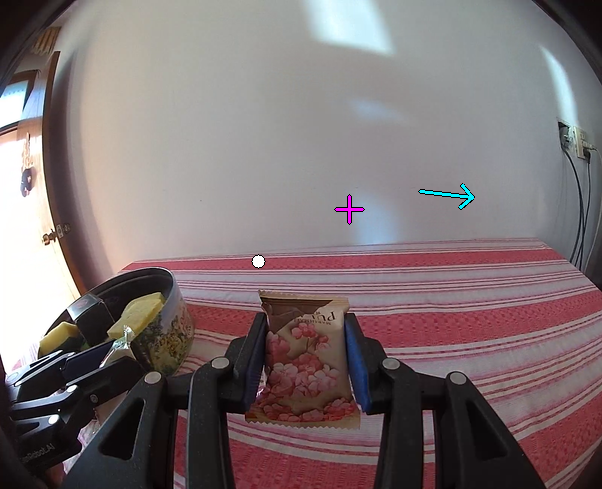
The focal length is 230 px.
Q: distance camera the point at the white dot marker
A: About 44.1 centimetres.
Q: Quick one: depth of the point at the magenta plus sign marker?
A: About 41.0 centimetres.
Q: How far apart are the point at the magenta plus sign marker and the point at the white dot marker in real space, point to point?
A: About 19.7 centimetres.
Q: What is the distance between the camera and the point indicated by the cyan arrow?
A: About 33.8 centimetres.
